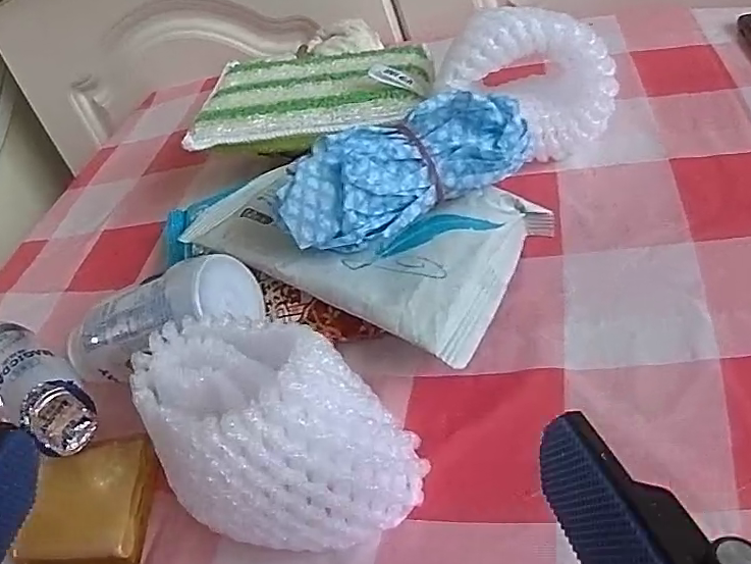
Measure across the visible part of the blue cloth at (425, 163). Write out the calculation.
True size ~ 9.8 cm
Opposite edges: (279, 218), (526, 126)
Size in pixels = sqrt((526 - 279)**2 + (218 - 126)**2) = 264 px
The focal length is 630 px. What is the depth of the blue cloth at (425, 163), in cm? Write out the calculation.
Depth = focal length * true size / size in pixels = 630 * 9.8 / 264 = 23.4 cm
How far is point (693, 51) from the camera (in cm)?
30.5
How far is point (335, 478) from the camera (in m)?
0.16
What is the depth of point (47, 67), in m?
0.59
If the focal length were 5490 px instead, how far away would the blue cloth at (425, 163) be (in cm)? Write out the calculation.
Depth = focal length * true size / size in pixels = 5490 * 9.8 / 264 = 203.8 cm
